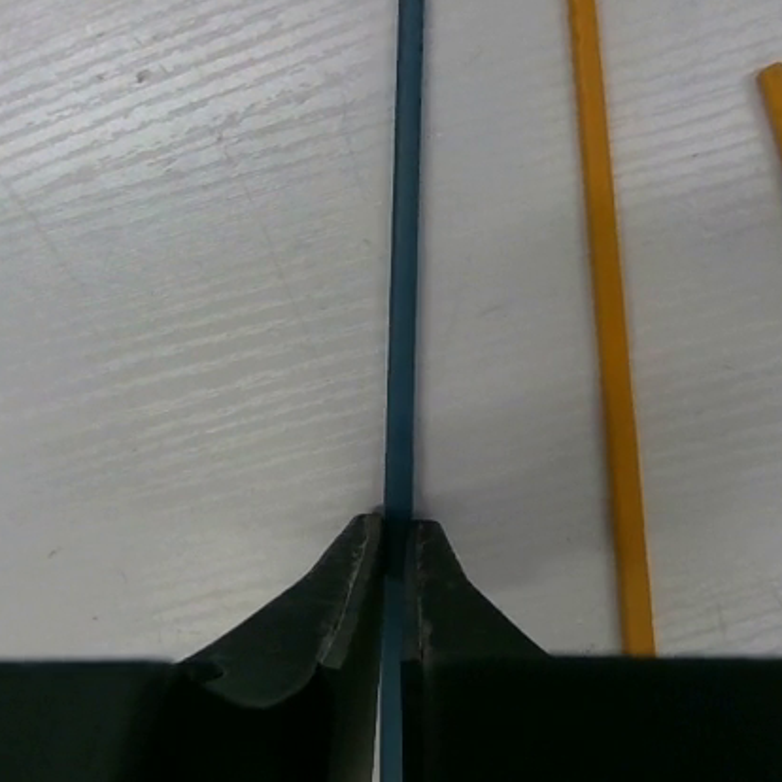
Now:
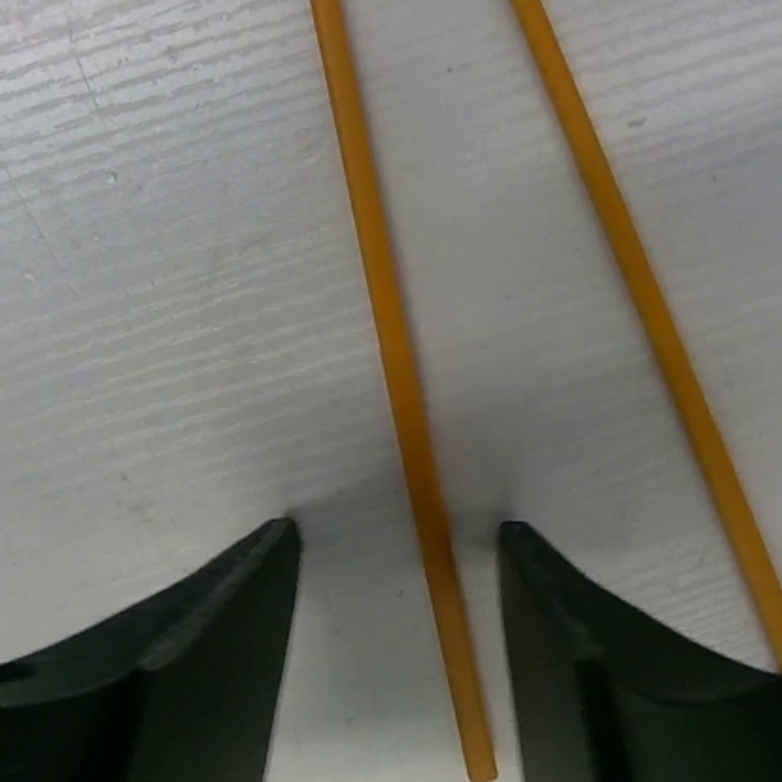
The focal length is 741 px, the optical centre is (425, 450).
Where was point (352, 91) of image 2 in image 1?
[602, 172]
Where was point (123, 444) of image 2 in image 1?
[340, 494]
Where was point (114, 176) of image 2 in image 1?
[366, 243]
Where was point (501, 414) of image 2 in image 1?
[707, 478]
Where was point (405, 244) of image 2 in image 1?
[634, 314]
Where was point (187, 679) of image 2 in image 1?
on the gripper
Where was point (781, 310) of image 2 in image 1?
out of view
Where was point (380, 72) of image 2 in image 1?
[629, 155]
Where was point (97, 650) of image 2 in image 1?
on the gripper
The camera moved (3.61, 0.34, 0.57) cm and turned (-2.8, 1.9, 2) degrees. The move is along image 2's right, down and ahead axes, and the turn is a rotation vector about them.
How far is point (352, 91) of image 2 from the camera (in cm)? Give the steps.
In image 1: (602, 172)
Lens distortion: small
Corrected for the turn = (602, 172) rotated by (2.8, -1.9, -2) degrees = (569, 126)
Shift in x = 569 - 352 = 217 px
Pixels from centre = 569 - 425 = 144 px
Depth = (focal length · move right - pixels from centre · move ahead) / shift = (741 · 3.61 - 144 · 0.57) / 217 = (2675.01 - 82.08) / 217 = 2592.93 / 217 = 11.9 cm
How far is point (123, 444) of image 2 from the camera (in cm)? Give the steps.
In image 1: (340, 494)
Lens distortion: small
Corrected for the turn = (340, 494) rotated by (2.8, -1.9, -2) degrees = (316, 461)
Shift in x = 316 - 123 = 193 px
Pixels from centre = 316 - 425 = -109 px
Depth = (focal length · move right - pixels from centre · move ahead) / shift = (741 · 3.61 - (-109) · 0.57) / 193 = (2675.01 - (-62.13)) / 193 = 2737.14 / 193 = 14.2 cm
